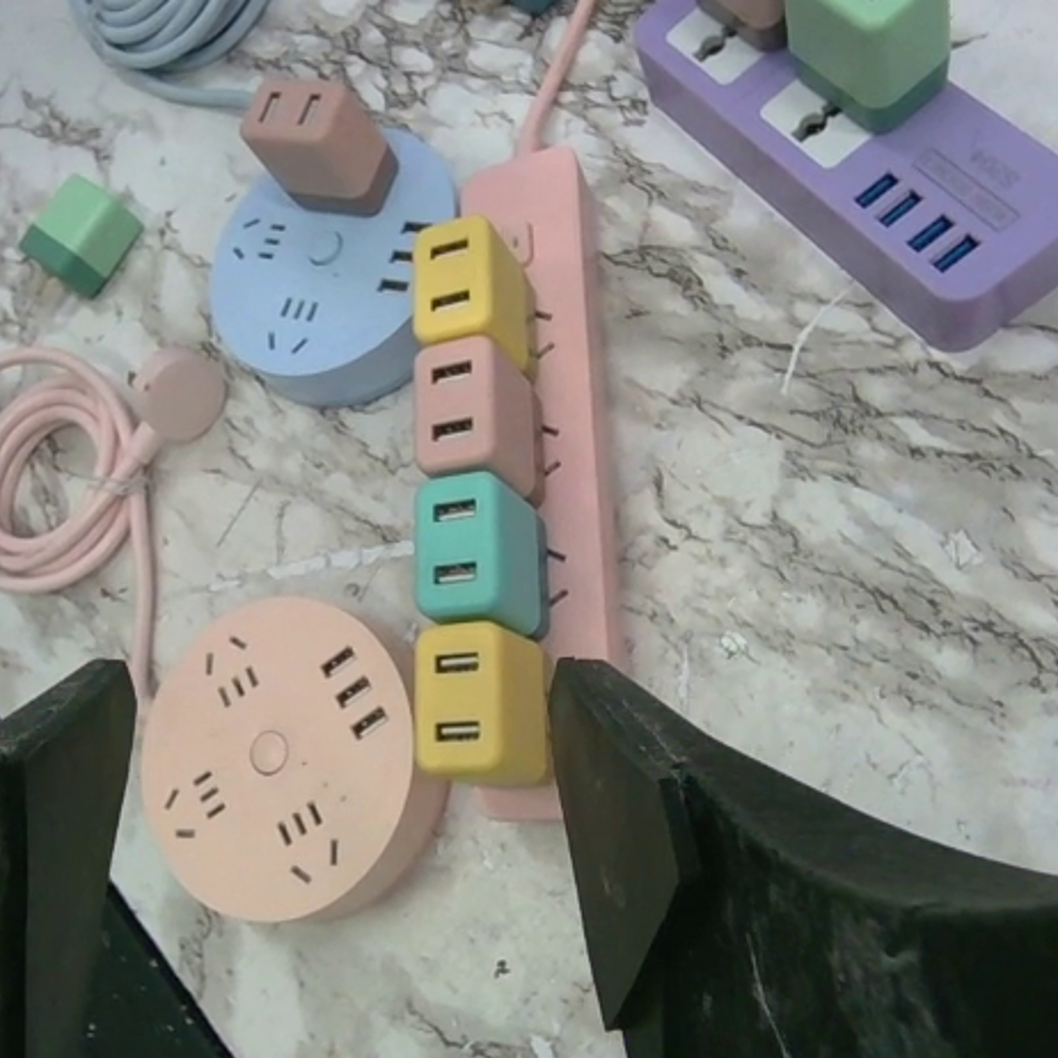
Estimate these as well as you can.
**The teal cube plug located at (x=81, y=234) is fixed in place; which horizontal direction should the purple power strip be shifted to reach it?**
Left

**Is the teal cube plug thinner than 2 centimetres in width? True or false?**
False

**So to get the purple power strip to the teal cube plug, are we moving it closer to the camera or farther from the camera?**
Farther

